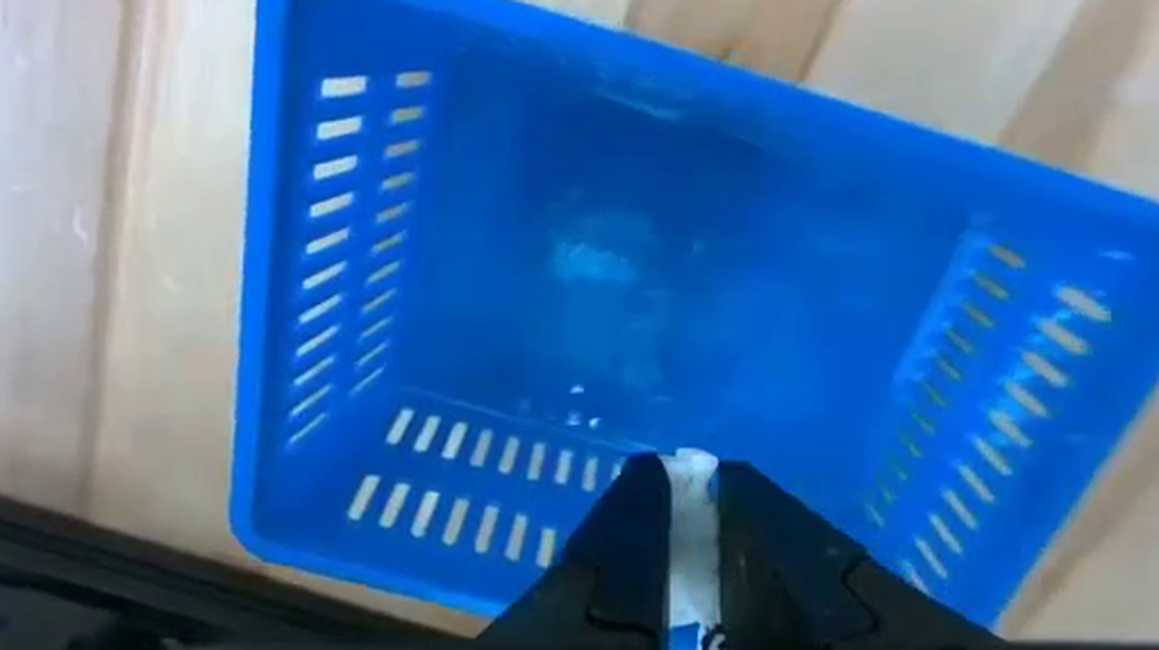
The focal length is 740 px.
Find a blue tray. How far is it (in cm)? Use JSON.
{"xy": [462, 289], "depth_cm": 17.9}
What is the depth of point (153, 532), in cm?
21.8
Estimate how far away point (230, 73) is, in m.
0.159
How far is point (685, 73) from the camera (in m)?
0.102
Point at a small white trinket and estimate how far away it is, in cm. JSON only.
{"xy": [687, 514], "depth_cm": 9.1}
